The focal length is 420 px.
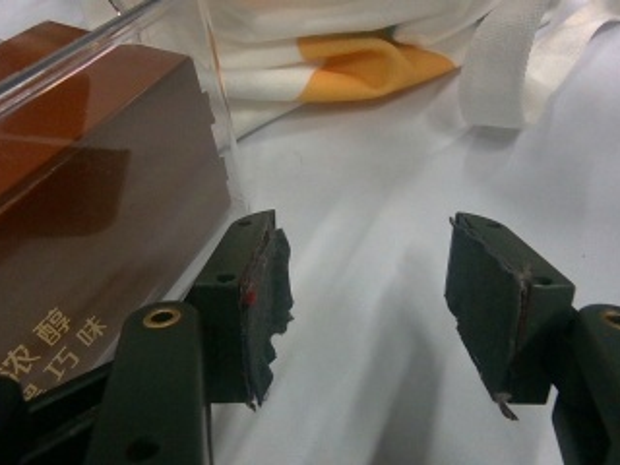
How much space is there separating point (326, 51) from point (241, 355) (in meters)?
0.131

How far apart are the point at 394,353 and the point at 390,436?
0.072 ft

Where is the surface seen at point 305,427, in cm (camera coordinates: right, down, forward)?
(-0.1, 4.9, 10.7)

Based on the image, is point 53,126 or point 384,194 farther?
point 384,194

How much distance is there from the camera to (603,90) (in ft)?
0.631

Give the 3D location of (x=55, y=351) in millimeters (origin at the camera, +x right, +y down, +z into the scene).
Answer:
(-57, 27, 95)

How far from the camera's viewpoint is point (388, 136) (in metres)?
0.174

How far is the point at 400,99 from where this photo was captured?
0.617ft

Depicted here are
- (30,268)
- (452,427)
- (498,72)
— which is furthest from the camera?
(498,72)

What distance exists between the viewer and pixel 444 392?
0.111 metres

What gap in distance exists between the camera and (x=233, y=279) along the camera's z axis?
7.2 centimetres

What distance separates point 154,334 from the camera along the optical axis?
6.4cm

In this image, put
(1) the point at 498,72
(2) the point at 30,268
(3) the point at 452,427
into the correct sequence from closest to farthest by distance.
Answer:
1. (2) the point at 30,268
2. (3) the point at 452,427
3. (1) the point at 498,72

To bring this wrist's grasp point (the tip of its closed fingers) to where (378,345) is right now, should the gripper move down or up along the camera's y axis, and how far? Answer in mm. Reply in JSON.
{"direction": "down", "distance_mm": 30}

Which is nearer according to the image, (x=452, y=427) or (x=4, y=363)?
(x=4, y=363)

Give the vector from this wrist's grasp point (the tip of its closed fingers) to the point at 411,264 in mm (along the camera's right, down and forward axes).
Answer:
(19, 8, 25)

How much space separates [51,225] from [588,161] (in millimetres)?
182

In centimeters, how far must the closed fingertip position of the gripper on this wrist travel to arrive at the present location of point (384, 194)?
4.8

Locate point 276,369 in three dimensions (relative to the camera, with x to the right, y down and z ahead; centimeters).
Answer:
(-0.9, 3.8, 11.6)

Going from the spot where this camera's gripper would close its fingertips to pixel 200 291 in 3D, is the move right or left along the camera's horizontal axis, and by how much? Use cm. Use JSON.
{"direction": "left", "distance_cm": 3.2}

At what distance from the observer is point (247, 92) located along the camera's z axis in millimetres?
164

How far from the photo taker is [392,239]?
0.142m

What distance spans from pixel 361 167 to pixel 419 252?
4.3 centimetres

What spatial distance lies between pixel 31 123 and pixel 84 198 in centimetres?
1.8

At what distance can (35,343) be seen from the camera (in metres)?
0.090

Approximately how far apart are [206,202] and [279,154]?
50mm

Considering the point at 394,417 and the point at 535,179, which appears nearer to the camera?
the point at 394,417
